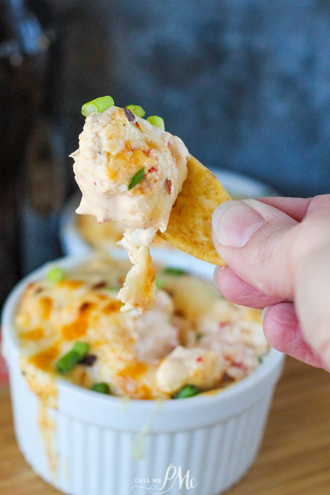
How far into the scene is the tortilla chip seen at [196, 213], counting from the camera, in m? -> It's roughly 0.198 meters from the lens.
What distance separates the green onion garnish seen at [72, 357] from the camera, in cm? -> Somewhere near 23.9 centimeters.
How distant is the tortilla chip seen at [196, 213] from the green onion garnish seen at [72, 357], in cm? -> Just about 7.0 centimeters.
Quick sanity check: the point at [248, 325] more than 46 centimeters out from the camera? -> no
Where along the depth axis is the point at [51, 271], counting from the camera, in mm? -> Looks like 277 millimeters.
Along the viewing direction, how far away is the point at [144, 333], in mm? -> 250 millimeters from the camera.
